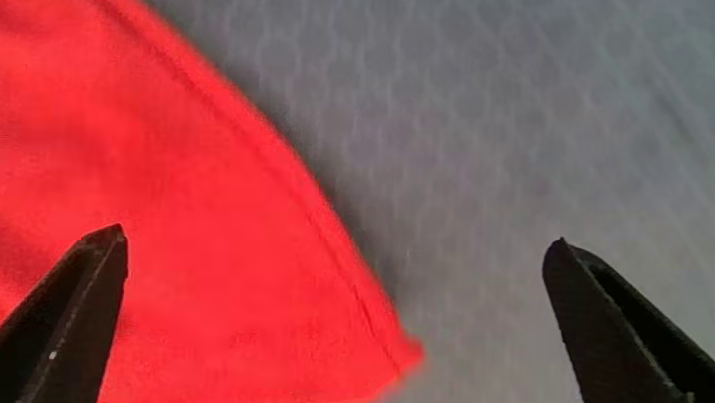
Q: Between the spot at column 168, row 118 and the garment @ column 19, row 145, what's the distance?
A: They're about 32 mm apart.
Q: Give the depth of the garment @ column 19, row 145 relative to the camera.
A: Looks like 117 mm.
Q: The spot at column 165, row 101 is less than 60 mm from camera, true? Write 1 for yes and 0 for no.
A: 0
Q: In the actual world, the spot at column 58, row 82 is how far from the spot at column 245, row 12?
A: roughly 38 mm
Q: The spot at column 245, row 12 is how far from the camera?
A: It's 114 mm away.
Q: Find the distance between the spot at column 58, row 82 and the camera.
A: It's about 109 mm away.
